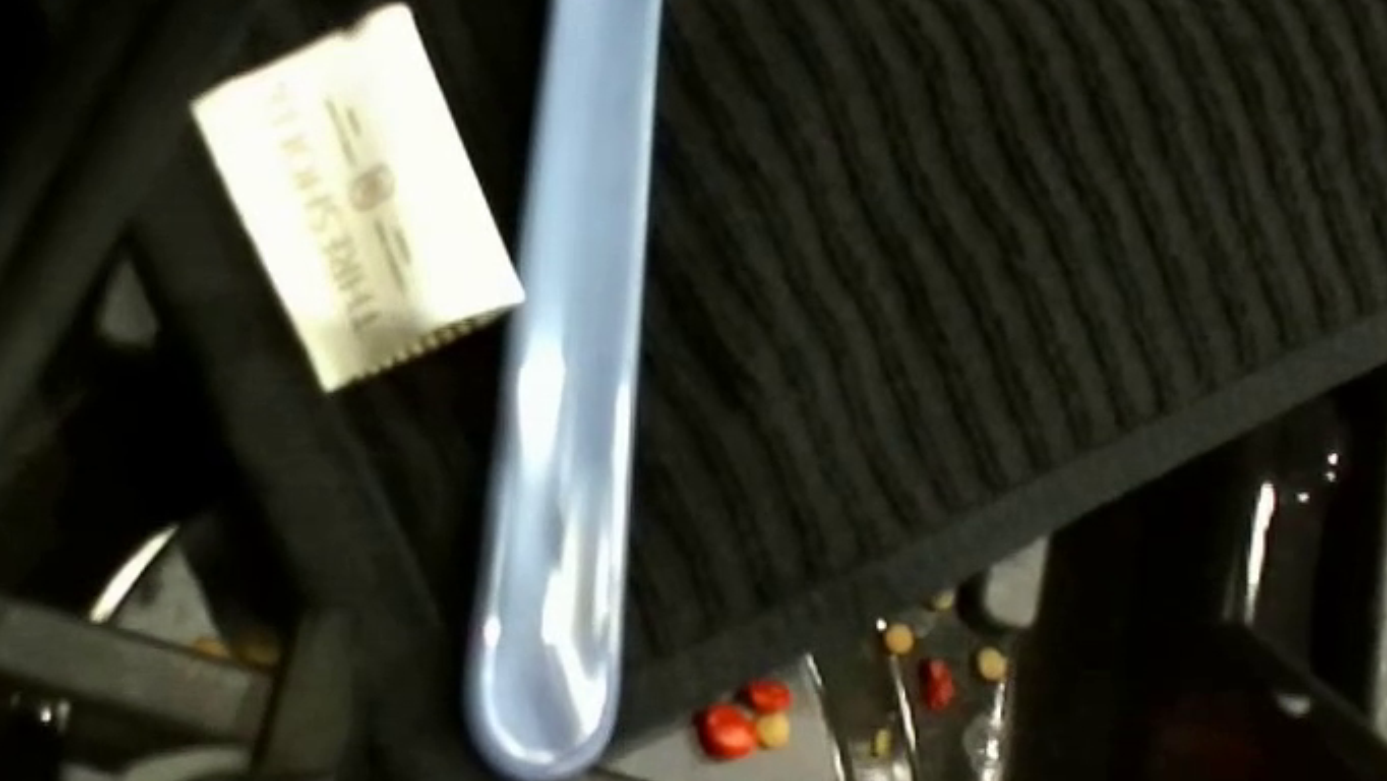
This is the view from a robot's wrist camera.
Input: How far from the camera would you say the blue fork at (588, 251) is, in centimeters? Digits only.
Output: 18.5
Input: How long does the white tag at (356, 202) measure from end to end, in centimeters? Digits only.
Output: 4.2
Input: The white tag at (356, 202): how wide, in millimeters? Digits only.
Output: 29
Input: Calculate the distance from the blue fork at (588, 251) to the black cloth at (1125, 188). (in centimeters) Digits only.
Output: 7.9
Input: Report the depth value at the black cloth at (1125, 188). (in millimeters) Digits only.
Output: 206
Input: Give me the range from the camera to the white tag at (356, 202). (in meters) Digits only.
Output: 0.183
